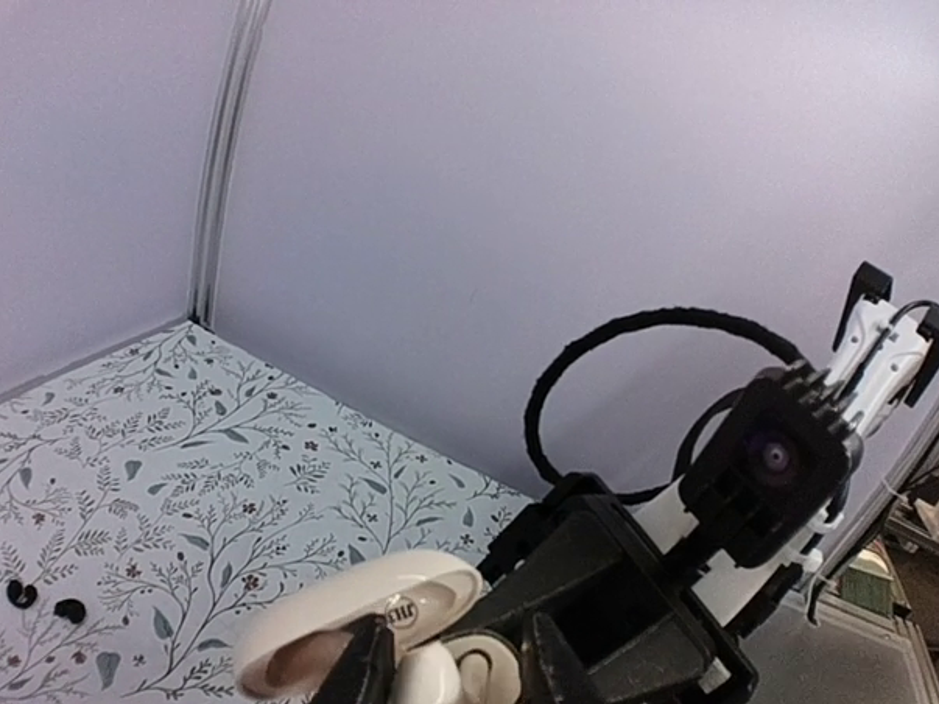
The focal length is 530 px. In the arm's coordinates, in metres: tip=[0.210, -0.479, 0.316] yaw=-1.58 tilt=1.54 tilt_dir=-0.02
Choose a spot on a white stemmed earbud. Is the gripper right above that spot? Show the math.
White stemmed earbud: pixel (438, 692)
Going straight down, the gripper lands at: (449, 649)
Offset right in the image ≈ -0.002 m
Offset up in the image ≈ -0.010 m
Image right, in the arm's axes = (cos(yaw), sin(yaw)) = (cos(-1.58), sin(-1.58)) = (-0.009, -1.000)
Image up, in the arm's axes = (-sin(yaw), cos(yaw)) = (1.000, -0.009)
Move = offset right × image right + offset up × image up = -0.002 × (-0.009, -1.000) + (-0.010) × (1.000, -0.009) = (-0.010, 0.002) m
Goal = tip + move = (0.210, -0.479) + (-0.010, 0.002) = (0.200, -0.477) m
Distance to move = √((-0.010)² + 0.002²) = 0.010 m
Lined up (within 0.02 m)? 0.010 < 0.02, so yes
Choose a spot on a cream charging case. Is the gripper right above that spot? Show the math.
Cream charging case: pixel (290, 647)
Going straight down, the gripper lands at: (449, 649)
Offset right in the image ≈ -0.031 m
Offset up in the image ≈ -0.008 m
Image right, in the arm's axes = (cos(yaw), sin(yaw)) = (cos(-1.58), sin(-1.58)) = (-0.009, -1.000)
Image up, in the arm's axes = (-sin(yaw), cos(yaw)) = (1.000, -0.009)
Move = offset right × image right + offset up × image up = -0.031 × (-0.009, -1.000) + (-0.008) × (1.000, -0.009) = (-0.008, 0.031) m
Goal = tip + move = (0.210, -0.479) + (-0.008, 0.031) = (0.202, -0.448) m
Distance to move = √((-0.008)² + 0.031²) = 0.032 m
Lined up (within 0.02 m)? 0.032 ≥ 0.02, so no
